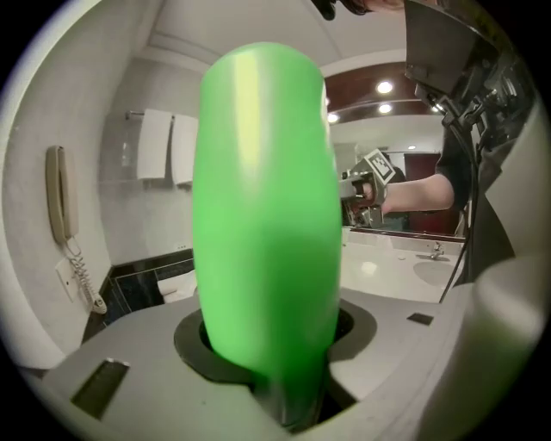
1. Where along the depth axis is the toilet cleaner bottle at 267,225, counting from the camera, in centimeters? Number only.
4.4
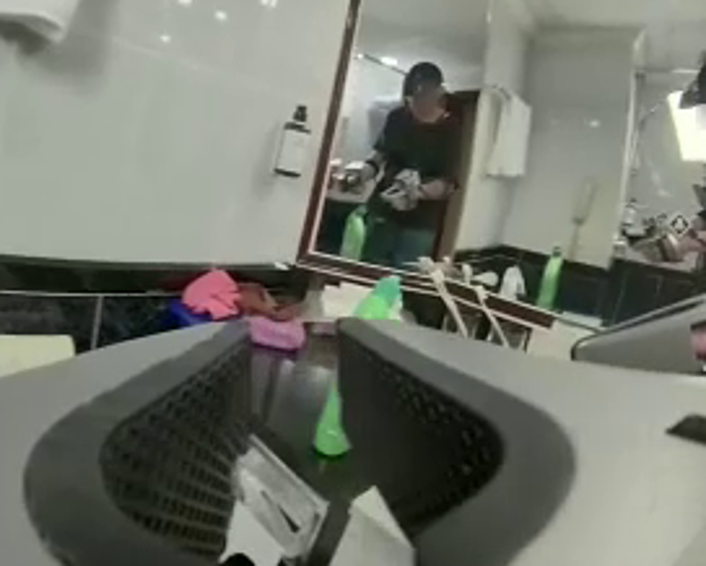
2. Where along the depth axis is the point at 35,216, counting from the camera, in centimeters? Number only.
53.1
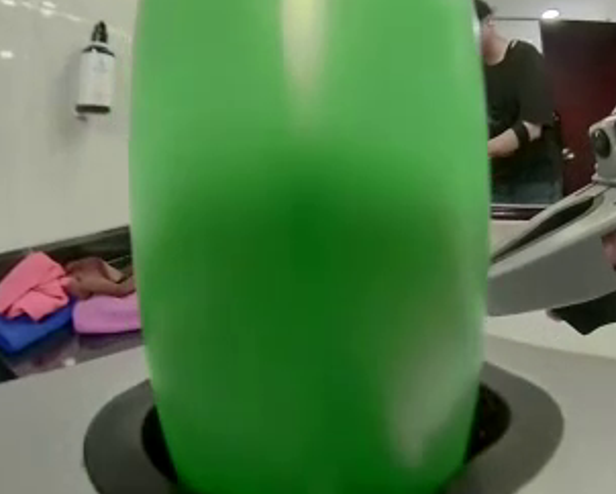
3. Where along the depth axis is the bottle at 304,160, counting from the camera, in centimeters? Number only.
4.2
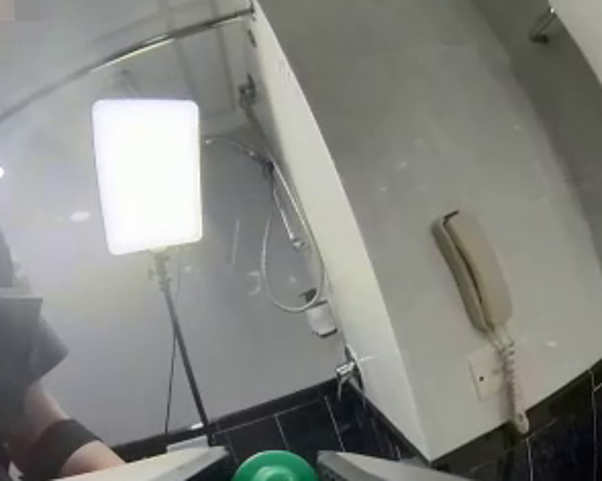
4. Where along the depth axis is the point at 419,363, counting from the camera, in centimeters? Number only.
51.5
